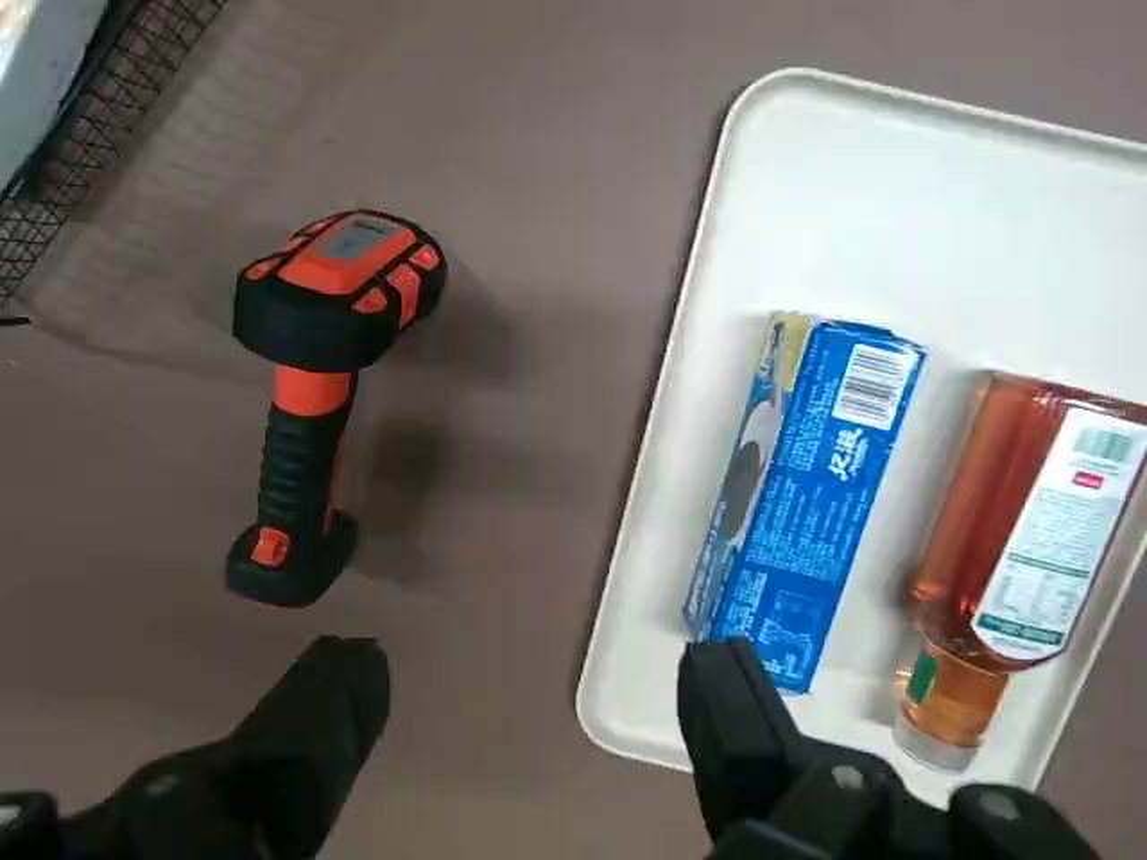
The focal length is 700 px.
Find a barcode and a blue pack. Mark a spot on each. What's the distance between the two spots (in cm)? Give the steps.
Barcode: pixel (879, 375), depth: about 30.1 cm
Blue pack: pixel (834, 384), depth: about 30.4 cm
Offset in the image plane: about 1.9 cm
Depth offset = 30.4 - 30.1 = 0.3 cm
Distance = sqrt(offset in the image plane^2 + depth offset^2) = sqrt(1.9^2 + 0.3^2) = 1.9 cm
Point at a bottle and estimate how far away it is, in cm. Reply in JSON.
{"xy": [1036, 497], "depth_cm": 30.4}
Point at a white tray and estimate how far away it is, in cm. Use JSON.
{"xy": [977, 232], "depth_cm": 33.8}
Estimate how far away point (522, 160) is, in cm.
34.9
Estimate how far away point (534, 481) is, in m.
0.39
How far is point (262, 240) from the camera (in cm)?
36.8
